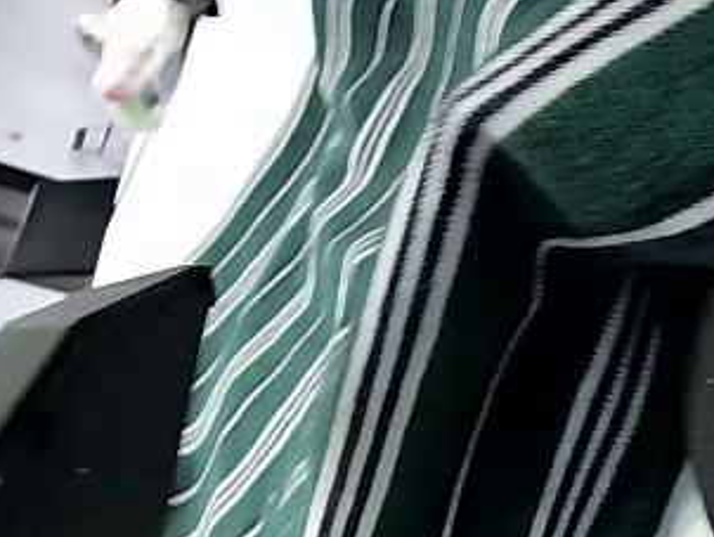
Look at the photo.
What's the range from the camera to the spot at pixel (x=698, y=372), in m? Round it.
0.08m, roughly.
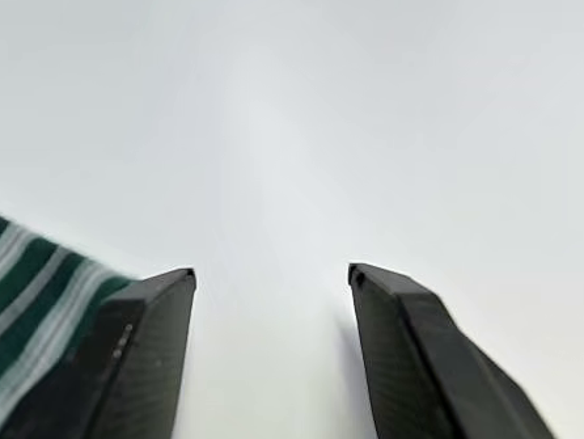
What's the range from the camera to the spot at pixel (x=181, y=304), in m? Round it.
0.09m, roughly.
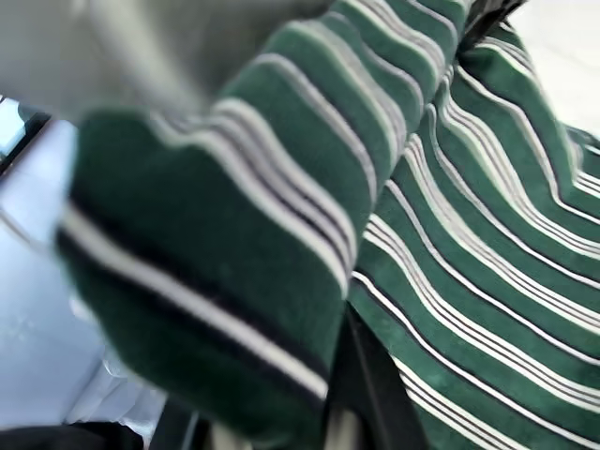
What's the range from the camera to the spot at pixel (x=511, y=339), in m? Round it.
0.12m, roughly.
